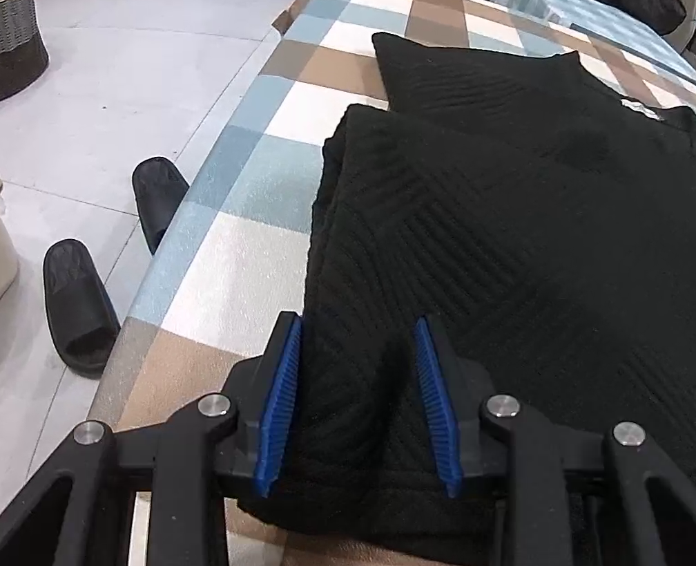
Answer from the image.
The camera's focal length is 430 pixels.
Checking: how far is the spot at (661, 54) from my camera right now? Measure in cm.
93.4cm

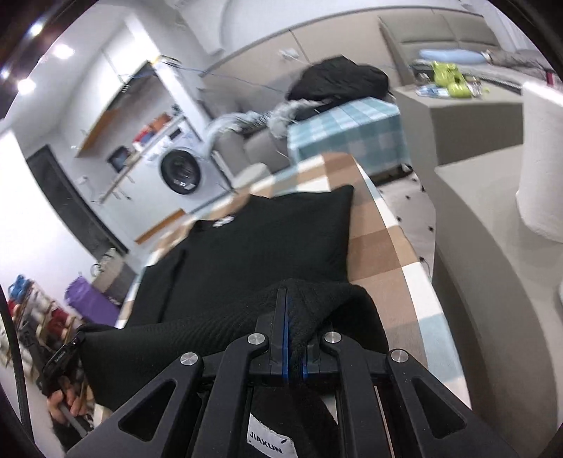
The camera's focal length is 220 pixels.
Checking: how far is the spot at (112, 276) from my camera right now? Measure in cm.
122.9cm

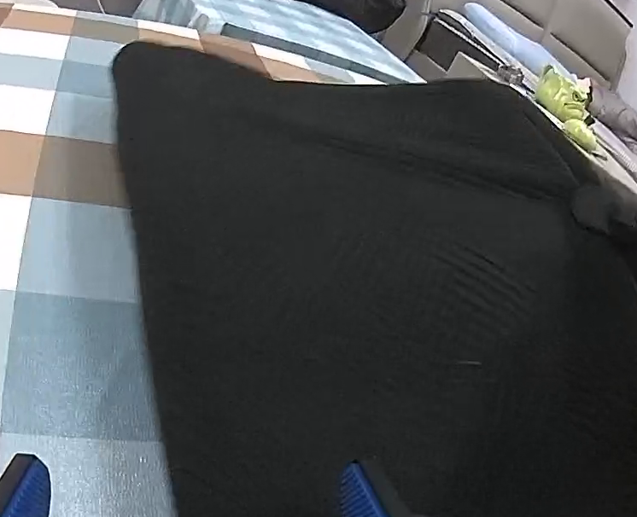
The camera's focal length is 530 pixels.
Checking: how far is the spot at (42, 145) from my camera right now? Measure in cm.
27.9cm

